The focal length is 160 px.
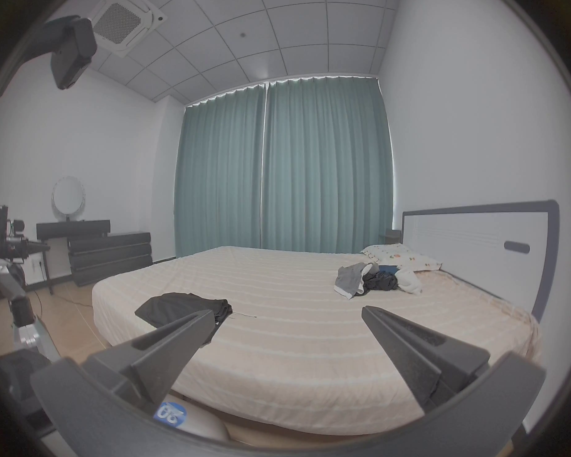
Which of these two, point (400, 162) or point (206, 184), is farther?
point (206, 184)

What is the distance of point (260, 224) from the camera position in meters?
2.128

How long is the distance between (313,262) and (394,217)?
1.274m

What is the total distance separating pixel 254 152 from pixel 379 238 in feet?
6.573

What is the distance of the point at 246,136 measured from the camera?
6.866 feet

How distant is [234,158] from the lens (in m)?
2.151

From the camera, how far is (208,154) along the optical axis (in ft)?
7.330

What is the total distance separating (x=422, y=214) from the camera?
3.624 feet

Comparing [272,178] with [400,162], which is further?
[272,178]

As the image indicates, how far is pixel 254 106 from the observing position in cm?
203.8

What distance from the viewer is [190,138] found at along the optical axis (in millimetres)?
2298

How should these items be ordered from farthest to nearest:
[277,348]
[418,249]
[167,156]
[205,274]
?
[167,156]
[418,249]
[205,274]
[277,348]

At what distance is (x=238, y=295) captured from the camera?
656 millimetres

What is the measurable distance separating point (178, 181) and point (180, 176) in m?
0.098

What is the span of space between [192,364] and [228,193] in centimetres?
216.6

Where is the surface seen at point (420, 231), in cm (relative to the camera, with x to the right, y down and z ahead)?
(115.4, 2.3, 112.1)

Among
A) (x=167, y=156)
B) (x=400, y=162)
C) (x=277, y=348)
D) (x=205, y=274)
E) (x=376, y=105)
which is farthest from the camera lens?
(x=167, y=156)

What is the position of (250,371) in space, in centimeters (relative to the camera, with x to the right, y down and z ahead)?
(-7.9, 32.8, 28.4)

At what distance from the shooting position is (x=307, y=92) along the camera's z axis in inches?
73.87

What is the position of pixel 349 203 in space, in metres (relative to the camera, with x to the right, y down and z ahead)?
(0.778, -0.303, 1.878)

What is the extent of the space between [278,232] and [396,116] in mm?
2057

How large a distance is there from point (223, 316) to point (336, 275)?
692 millimetres

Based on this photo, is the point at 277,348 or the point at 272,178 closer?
the point at 277,348
